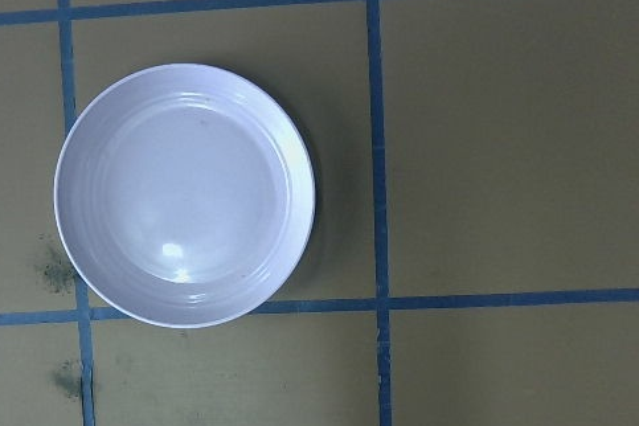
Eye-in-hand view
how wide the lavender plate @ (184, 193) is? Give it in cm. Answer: approx. 19.9 cm
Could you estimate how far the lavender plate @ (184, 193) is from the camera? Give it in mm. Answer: approx. 482 mm
